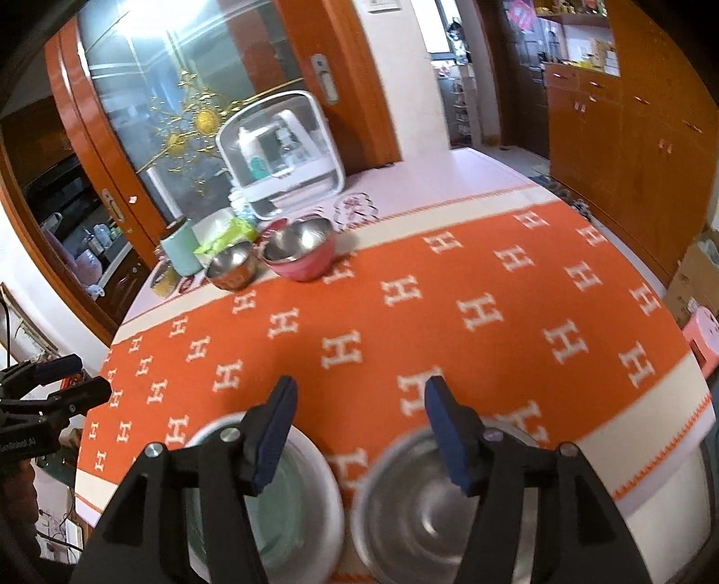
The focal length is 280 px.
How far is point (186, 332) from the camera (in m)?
0.451
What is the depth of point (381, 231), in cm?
47.7
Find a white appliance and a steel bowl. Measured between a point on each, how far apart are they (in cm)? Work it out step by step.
White appliance: pixel (278, 148), depth ≈ 56.3 cm
Steel bowl: pixel (295, 262), depth ≈ 37.6 cm
Difference in the image plane ≈ 34.1 cm
Depth difference = 56.3 - 37.6 = 18.7 cm
Total distance = sqrt(difference in the image plane^2 + depth difference^2) = sqrt(34.1^2 + 18.7^2) = 38.9 cm
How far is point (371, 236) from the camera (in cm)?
47.4
